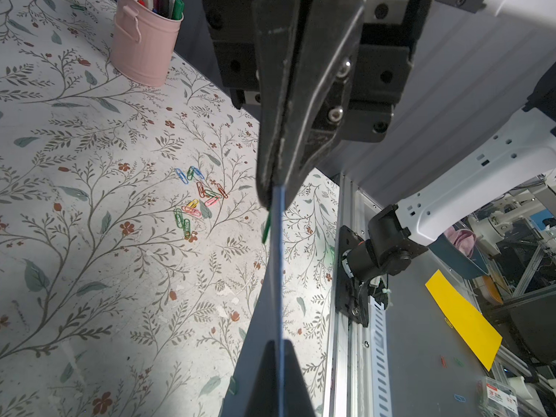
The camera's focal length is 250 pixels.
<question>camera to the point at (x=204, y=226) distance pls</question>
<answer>Approximately 0.36 m</answer>
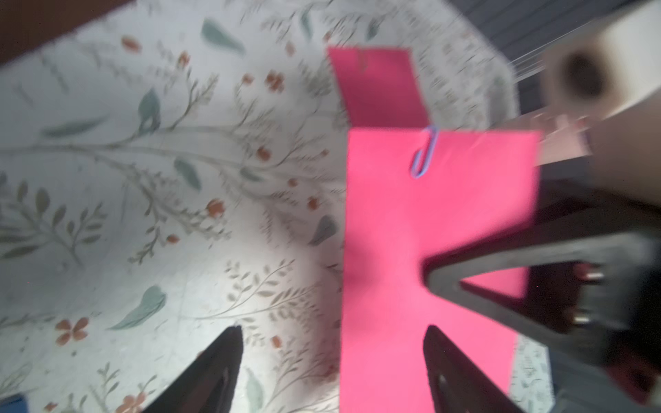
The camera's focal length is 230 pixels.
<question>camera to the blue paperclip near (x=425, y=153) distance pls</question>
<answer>Approximately 0.11 m</answer>
